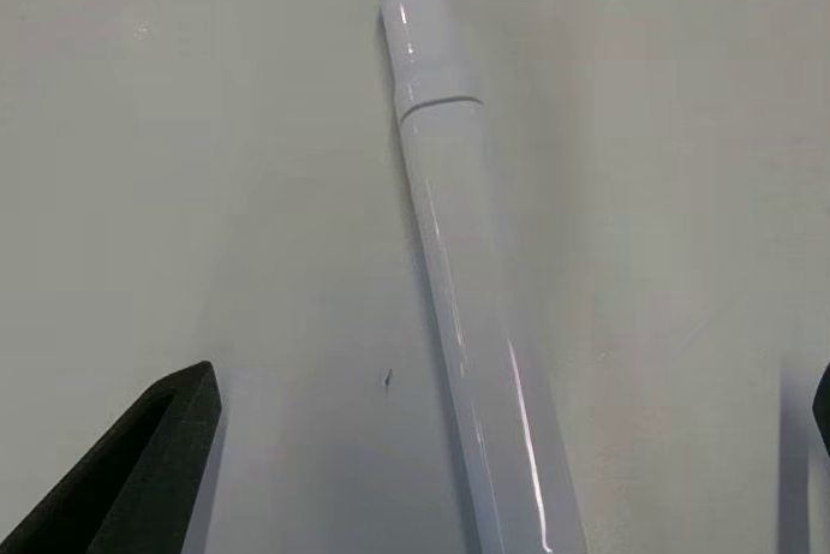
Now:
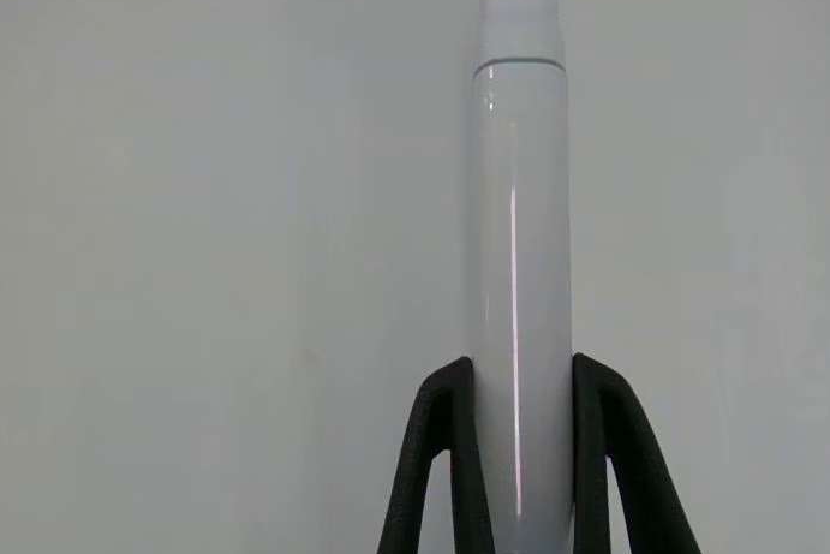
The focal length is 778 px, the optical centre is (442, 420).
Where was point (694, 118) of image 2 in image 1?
out of view
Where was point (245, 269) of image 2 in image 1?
[305, 211]
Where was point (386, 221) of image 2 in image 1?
[517, 208]
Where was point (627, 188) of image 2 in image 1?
out of view
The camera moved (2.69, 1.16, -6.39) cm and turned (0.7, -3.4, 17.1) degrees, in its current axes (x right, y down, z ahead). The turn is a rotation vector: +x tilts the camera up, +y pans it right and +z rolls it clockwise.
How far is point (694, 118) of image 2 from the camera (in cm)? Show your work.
Match in image 1: out of view, so can't triangulate
Depth by eye: about 21.9 cm
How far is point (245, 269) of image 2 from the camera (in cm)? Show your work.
Match in image 1: (305, 211)
Lens distortion: small
With the camera's turn undone = (305, 211) rotated by (-0.7, 3.4, -17.1) degrees = (299, 265)
Parallax in x = 299 - 245 = 54 px
Pixels from centre = 299 - 442 = -143 px
Depth = (focal length * move right - pixels from centre * move ahead) / parallax = (778 * 2.69 - (-143) * (-6.39)) / 54 = (2092.82 - 913.77) / 54 = 1179.05 / 54 = 21.8 cm
